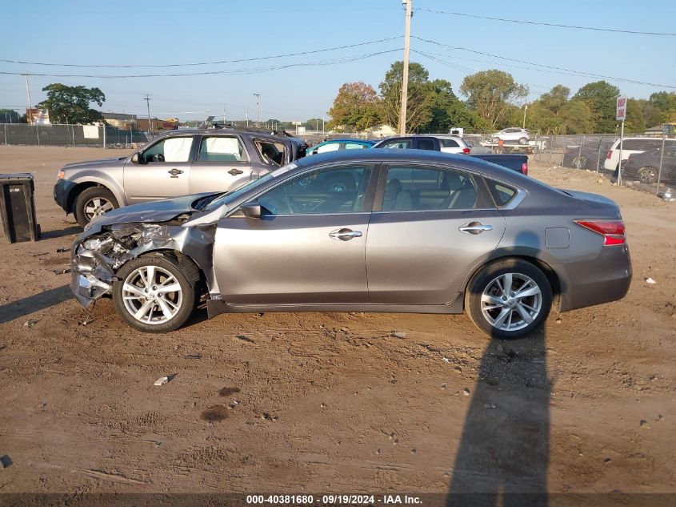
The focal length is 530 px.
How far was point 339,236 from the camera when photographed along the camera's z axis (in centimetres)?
453

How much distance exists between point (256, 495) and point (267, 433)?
57 centimetres

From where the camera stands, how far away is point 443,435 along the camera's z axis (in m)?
3.38

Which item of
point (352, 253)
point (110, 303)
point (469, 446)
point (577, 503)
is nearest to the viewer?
point (577, 503)

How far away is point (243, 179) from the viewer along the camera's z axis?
28.9 ft

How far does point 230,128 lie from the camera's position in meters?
9.29

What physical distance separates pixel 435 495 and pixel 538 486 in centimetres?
57

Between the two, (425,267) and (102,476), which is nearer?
(102,476)

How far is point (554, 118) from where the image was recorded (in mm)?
74562

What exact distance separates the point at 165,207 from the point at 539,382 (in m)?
3.74

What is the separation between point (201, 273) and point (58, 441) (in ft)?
6.17

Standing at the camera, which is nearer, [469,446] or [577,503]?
[577,503]

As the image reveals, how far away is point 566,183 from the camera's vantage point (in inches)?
805

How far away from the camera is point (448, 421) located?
353 centimetres

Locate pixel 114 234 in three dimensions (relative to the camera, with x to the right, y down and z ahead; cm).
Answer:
(-212, -18, 505)

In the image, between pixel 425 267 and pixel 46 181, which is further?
pixel 46 181

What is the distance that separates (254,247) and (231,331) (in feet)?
3.05

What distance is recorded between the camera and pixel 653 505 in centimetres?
275

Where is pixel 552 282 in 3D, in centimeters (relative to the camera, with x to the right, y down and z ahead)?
(190, 26, 474)

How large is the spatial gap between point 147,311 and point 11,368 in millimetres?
1120

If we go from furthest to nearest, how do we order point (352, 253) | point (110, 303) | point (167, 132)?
point (167, 132) > point (110, 303) > point (352, 253)

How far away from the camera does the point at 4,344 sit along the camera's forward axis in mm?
4688

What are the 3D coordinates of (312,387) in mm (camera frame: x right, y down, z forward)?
(-191, 997, 3990)
